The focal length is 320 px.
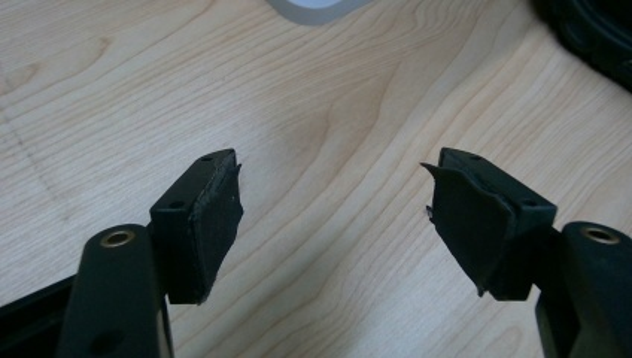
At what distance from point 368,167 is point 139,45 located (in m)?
0.132

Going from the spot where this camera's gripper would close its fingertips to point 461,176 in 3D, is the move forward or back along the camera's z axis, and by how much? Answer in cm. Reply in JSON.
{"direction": "back", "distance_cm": 2.1}

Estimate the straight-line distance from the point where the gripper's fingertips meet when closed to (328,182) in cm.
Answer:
4.4

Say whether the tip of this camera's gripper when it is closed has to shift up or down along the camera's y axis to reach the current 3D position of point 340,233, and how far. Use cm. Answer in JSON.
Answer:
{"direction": "down", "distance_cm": 2.9}

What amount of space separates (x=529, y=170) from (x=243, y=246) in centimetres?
15.4

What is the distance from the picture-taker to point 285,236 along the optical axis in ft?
0.455

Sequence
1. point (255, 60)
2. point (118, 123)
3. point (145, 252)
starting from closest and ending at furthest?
point (145, 252), point (118, 123), point (255, 60)

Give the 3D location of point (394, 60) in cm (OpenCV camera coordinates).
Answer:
(4.6, -7.0, 18.9)

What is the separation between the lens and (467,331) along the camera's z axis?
0.443 feet

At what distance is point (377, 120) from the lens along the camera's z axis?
17.1cm

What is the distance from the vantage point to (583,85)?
20.8 cm

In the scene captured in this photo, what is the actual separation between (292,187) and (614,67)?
8.66 inches

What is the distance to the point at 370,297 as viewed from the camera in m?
0.134

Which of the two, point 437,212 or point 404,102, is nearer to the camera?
point 437,212

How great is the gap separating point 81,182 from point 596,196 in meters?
0.253

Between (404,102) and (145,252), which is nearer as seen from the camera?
(145,252)

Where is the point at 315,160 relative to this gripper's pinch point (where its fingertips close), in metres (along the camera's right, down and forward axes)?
(-0.005, -0.004, 0.048)

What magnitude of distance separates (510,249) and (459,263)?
0.065ft

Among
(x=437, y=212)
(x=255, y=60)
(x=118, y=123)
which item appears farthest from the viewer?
(x=255, y=60)

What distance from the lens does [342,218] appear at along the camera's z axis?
0.146 meters

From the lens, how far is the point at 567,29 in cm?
21.0

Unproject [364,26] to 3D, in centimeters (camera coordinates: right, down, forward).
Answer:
(2.9, -9.3, 19.6)

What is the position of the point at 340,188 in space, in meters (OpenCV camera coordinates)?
(0.011, 0.004, 0.152)

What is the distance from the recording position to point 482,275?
0.080m

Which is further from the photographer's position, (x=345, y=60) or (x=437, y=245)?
(x=345, y=60)

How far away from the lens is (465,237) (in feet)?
0.284

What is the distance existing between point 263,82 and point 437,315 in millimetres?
137
